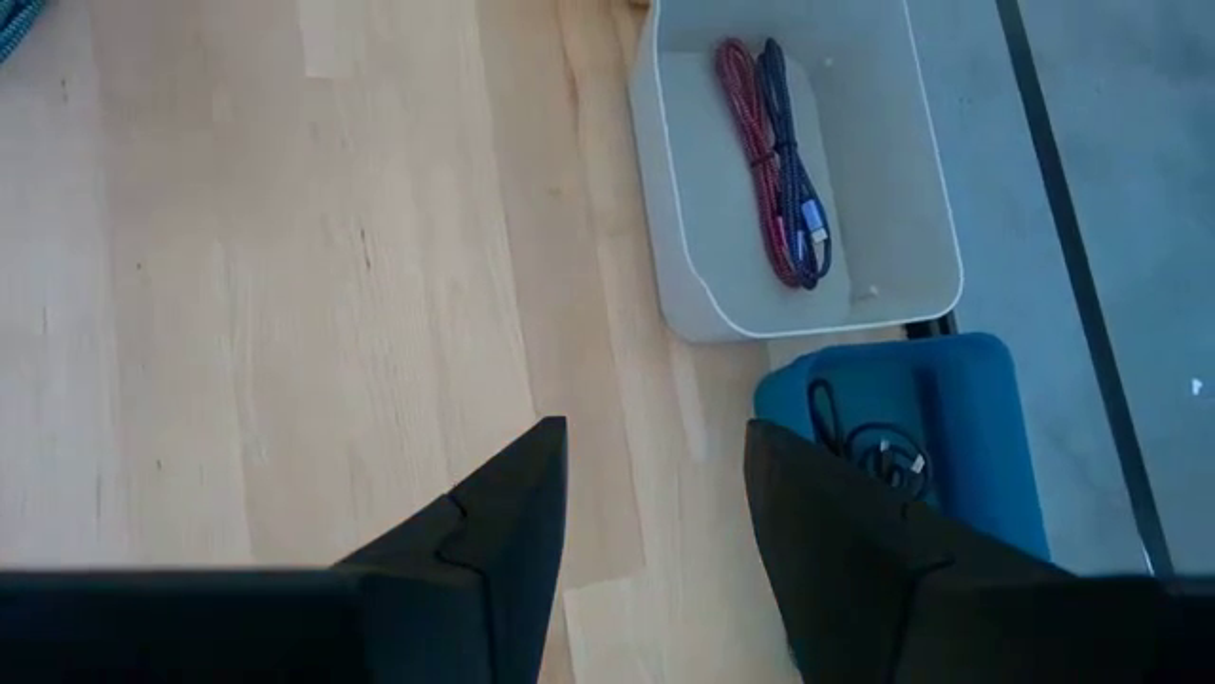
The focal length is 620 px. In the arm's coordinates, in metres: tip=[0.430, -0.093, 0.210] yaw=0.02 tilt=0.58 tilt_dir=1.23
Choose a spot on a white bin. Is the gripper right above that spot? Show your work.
White bin: at (807, 173)
Spot straight below the gripper: (528, 448)
Offset right in the picture ≈ 0.167 m
Offset up in the picture ≈ 0.168 m
Picture right, in the arm's axes = (cos(yaw), sin(yaw)) = (cos(0.02), sin(0.02)) = (1.000, 0.020)
Picture up, in the arm's axes = (-sin(yaw), cos(yaw)) = (-0.020, 1.000)
Move = offset right · picture right + offset up · picture up = 0.167 · (1.000, 0.020) + 0.168 · (-0.020, 1.000) = (0.164, 0.171) m
New position = tip + move = (0.430, -0.093) + (0.164, 0.171) = (0.594, 0.078) m
Distance to move = √(0.164² + 0.171²) = 0.237 m
Lined up (within 0.02 m)? 0.237 ≥ 0.02, so no
